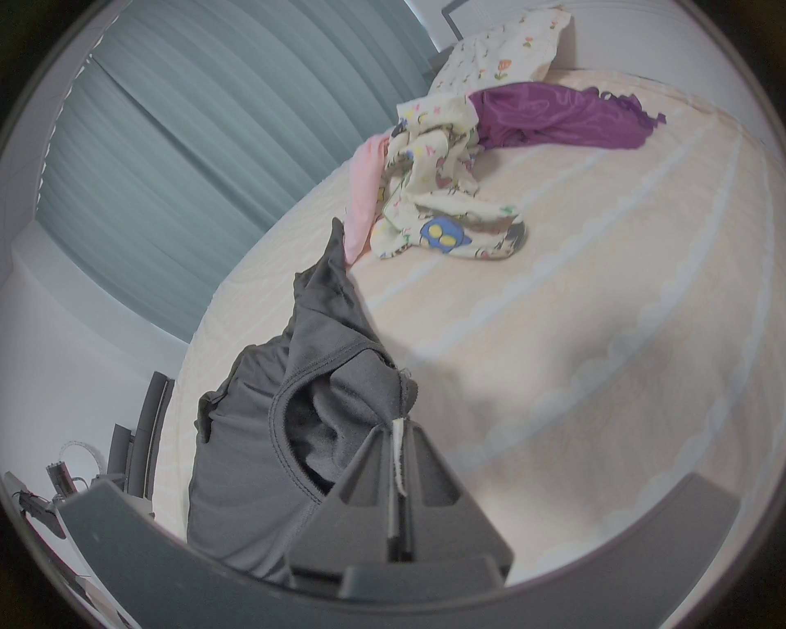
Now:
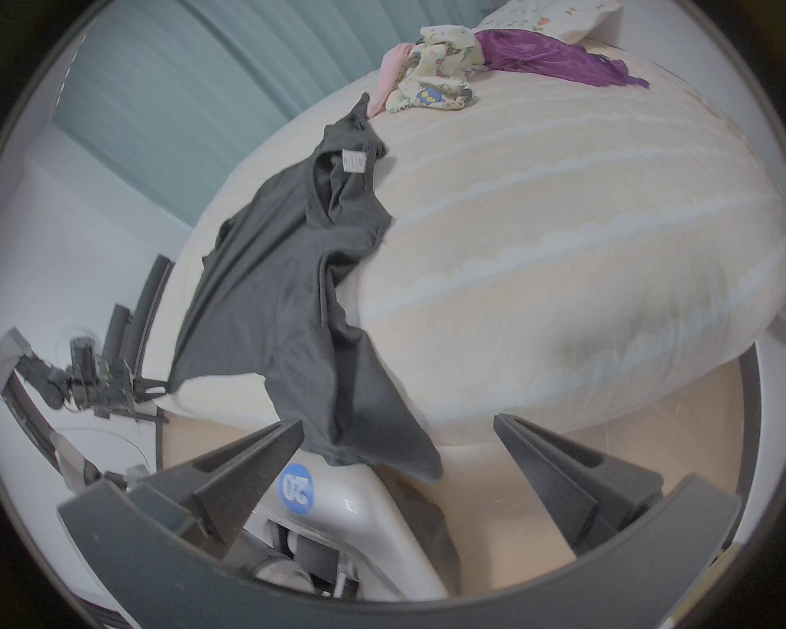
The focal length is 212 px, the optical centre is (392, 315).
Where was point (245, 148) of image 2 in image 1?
[226, 261]
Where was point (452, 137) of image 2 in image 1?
[533, 361]
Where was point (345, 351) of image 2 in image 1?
out of view
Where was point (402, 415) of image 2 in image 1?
out of view
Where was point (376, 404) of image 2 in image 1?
out of view
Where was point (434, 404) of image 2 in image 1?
out of view
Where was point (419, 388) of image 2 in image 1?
out of view
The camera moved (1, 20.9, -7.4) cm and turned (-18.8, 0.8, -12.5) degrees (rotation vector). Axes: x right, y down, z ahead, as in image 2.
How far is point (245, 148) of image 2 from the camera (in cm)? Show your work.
Match in image 1: (226, 261)
Lens distortion: too large to triangulate
Estimated depth ~ 120.4 cm
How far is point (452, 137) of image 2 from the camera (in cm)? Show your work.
Match in image 1: (533, 361)
Lens distortion: too large to triangulate
Estimated depth ~ 19.2 cm
